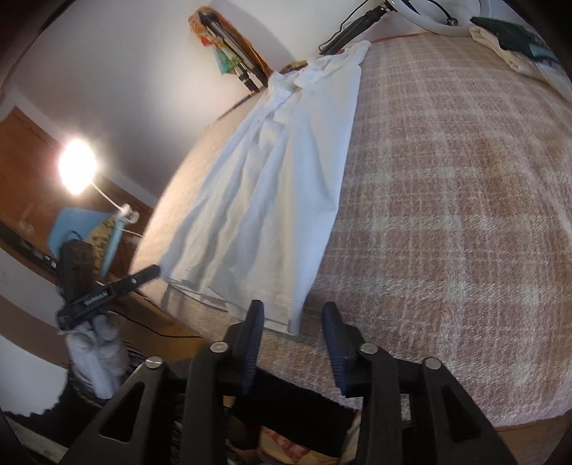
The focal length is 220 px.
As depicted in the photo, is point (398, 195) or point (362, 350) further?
point (398, 195)

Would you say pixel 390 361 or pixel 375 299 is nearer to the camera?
pixel 390 361

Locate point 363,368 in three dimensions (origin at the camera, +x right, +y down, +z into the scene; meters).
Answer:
(0.026, 0.044, 0.067)

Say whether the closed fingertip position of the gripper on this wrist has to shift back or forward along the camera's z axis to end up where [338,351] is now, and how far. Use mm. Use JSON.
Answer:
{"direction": "back", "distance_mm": 54}

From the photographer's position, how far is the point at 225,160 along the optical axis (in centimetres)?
32.1

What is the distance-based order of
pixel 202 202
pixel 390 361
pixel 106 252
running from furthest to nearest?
pixel 106 252, pixel 202 202, pixel 390 361

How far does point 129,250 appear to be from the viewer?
32.75 inches

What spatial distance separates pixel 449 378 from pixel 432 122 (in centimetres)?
17.8

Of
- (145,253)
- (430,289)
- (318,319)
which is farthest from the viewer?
(145,253)

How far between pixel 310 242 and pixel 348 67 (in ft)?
0.991

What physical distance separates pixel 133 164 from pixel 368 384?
65.92 inches

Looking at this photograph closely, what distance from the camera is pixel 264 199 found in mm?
185

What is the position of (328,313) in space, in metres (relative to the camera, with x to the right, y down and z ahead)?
(0.019, 0.032, 0.101)

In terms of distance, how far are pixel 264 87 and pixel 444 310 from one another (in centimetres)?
64.0

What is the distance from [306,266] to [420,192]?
0.088 m

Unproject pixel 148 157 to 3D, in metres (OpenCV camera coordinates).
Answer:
(-0.851, -0.533, 1.074)

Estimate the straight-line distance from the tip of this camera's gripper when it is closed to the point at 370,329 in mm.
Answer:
48

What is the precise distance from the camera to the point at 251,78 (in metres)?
0.486

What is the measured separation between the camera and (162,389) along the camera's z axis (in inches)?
2.16

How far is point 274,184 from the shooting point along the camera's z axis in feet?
0.622

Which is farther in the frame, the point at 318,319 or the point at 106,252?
the point at 106,252

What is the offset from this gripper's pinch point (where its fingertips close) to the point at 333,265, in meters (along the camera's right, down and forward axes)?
(0.026, -0.024, 0.008)

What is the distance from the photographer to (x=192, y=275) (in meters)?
0.228

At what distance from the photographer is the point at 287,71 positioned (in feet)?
1.463

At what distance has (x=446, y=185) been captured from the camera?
0.109 meters

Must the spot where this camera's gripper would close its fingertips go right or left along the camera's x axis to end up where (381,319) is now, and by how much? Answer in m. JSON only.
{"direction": "right", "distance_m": 0.047}

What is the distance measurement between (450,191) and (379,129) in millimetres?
93
